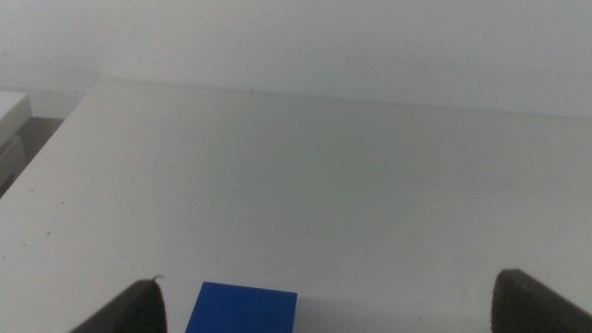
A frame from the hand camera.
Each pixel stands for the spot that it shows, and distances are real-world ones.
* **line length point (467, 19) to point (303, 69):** 19 cm
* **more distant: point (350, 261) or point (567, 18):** point (567, 18)
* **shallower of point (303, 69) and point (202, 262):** point (202, 262)
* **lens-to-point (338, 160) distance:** 51 cm
